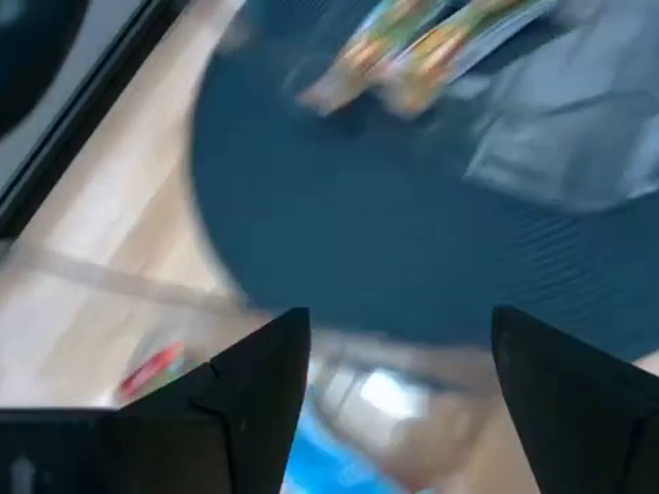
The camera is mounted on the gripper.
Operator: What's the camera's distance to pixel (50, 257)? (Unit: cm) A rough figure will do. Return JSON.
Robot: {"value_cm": 34}
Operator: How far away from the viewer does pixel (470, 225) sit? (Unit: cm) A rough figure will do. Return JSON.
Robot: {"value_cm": 24}
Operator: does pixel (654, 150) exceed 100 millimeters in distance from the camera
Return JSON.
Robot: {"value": true}
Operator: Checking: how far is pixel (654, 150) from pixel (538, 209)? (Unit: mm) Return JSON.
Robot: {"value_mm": 66}
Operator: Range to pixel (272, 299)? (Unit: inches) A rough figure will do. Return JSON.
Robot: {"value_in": 10}
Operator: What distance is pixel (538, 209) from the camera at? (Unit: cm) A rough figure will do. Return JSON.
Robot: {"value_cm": 23}
